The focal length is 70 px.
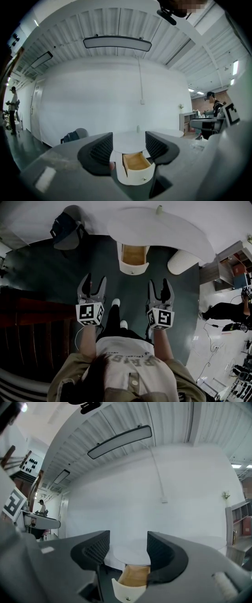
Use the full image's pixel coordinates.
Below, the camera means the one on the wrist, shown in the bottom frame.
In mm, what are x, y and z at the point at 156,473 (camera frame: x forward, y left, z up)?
(1065, -529, 499)

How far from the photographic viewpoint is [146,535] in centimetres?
95.1

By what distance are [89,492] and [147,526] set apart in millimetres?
1561

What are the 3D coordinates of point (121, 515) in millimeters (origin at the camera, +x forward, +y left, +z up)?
(1175, 86, -232)

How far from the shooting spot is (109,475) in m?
1.486

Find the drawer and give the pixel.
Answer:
(131, 582)

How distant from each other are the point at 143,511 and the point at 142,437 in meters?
1.141

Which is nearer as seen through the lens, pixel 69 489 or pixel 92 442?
pixel 92 442

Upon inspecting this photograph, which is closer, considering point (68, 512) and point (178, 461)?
point (178, 461)

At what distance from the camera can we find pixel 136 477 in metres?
1.196

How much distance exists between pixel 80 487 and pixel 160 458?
2.252 metres

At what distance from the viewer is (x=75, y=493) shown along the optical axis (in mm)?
1938

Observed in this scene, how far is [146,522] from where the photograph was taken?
98.7 centimetres

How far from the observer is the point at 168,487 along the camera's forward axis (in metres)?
0.954

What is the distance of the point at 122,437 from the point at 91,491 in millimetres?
1383

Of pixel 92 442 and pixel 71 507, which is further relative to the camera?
pixel 71 507

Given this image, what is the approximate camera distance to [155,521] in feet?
3.093

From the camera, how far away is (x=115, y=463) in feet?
4.909
